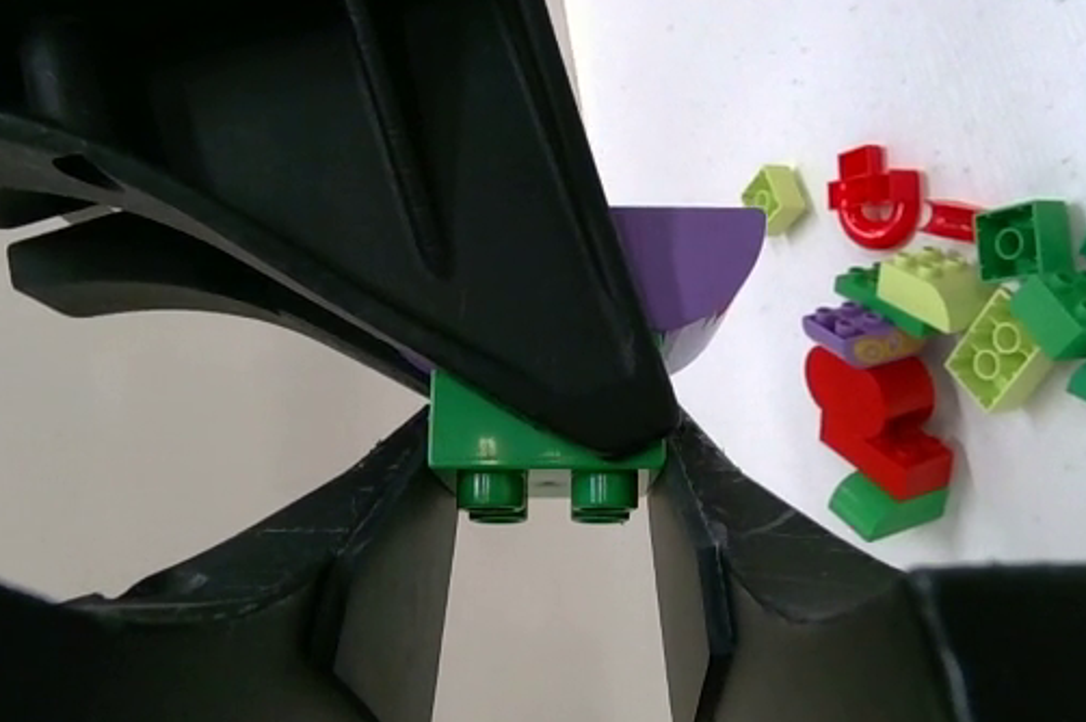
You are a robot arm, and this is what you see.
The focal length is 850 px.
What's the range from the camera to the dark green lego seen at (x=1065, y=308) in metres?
0.326 metres.
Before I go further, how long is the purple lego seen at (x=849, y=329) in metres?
0.044 metres.
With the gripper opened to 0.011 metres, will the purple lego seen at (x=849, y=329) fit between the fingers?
No.
